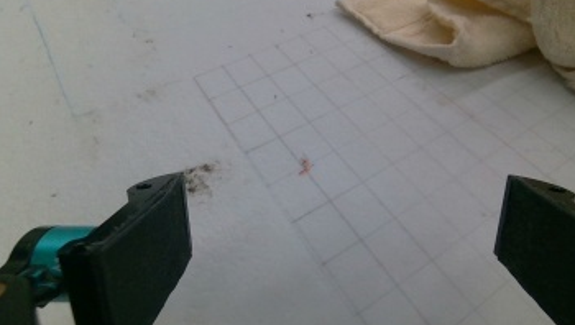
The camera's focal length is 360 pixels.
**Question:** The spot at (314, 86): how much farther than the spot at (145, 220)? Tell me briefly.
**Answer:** Something like 13.9 centimetres.

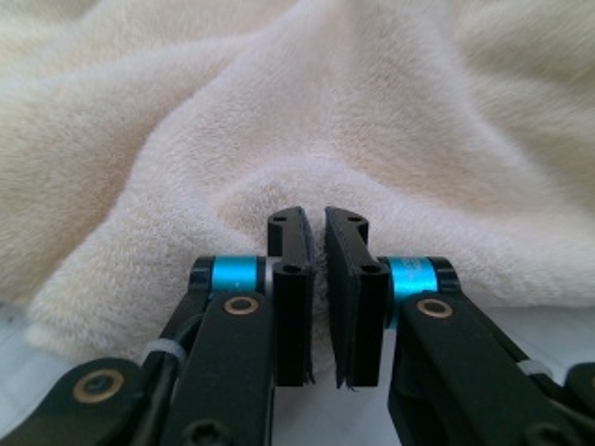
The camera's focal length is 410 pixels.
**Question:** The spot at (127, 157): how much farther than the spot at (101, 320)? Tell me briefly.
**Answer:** Something like 3.2 centimetres.

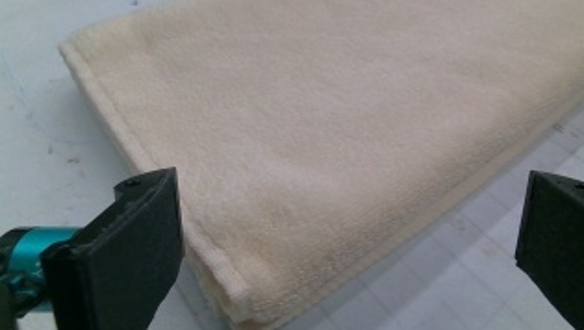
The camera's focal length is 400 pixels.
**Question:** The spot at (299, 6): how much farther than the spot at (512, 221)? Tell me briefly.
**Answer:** Something like 5.4 centimetres.

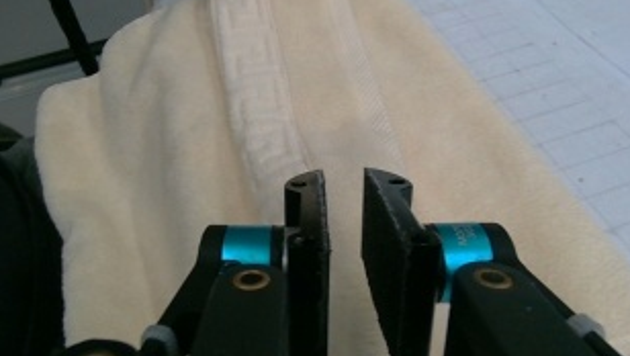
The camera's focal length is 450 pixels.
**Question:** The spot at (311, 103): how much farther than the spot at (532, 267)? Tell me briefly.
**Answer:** Something like 5.3 centimetres.

